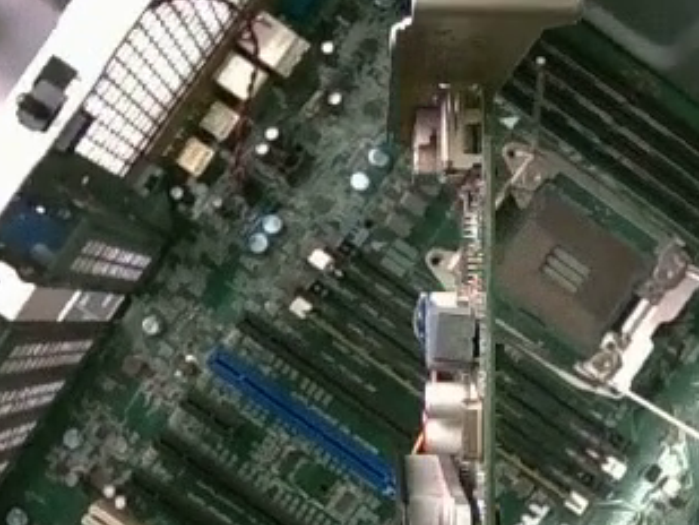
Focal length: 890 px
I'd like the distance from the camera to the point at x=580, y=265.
about 37.9 cm
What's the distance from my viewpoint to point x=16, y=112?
about 23.6 cm
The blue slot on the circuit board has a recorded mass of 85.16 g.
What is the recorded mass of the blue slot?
85.16 g
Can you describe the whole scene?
A green circuit board fills most of the view, covered with small components, long dark slots and one blue slot. A square processor area with a metal frame sits on the right, and an upright board or card seen edge-on crosses the view in front. Pale metal casing with openings runs along the left side.
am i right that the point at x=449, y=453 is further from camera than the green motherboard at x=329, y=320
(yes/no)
no
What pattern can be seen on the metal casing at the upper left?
It has a grid-like mesh pattern.
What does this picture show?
It shows a close view of a green computer circuit board with slots, connectors and a square processor area, with another board seen edge-on in front of it.
